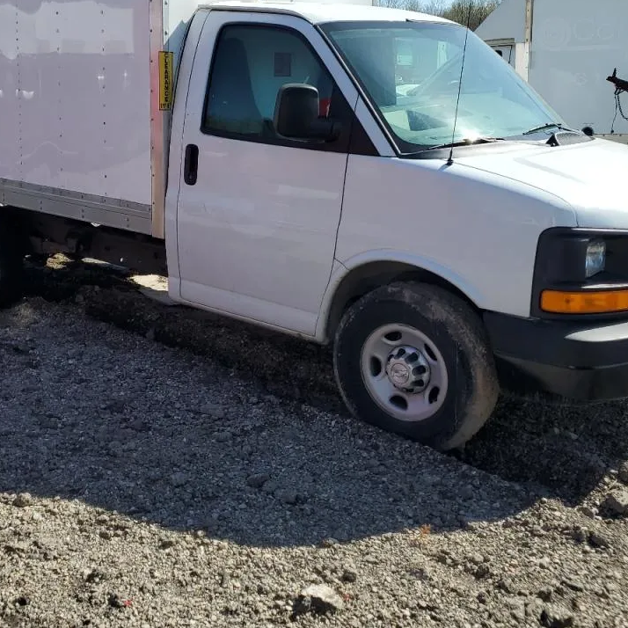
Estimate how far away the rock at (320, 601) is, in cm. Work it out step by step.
Edge pixels: (292, 604), (343, 603)
Actual size ≈ 18.5 cm
Size in pixels = sqrt((343 - 292)^2 + (604 - 603)^2) = 51 px
Focal length ≈ 880 px
Distance from the camera = focal length * actual size / size in pixels = 880 * 18.5 / 51 = 319.2 cm
